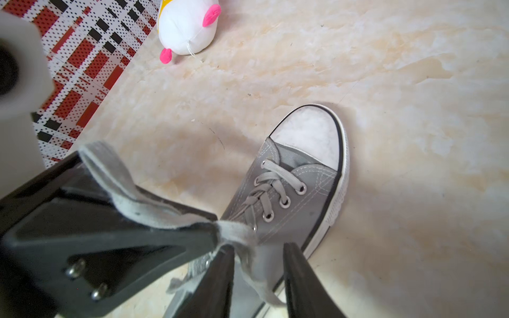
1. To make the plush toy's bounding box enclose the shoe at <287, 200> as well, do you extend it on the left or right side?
Right
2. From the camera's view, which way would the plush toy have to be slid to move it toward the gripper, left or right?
Right
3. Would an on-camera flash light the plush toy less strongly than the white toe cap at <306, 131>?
Yes
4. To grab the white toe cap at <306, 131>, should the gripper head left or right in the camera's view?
Right
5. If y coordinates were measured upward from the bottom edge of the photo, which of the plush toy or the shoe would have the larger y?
The plush toy
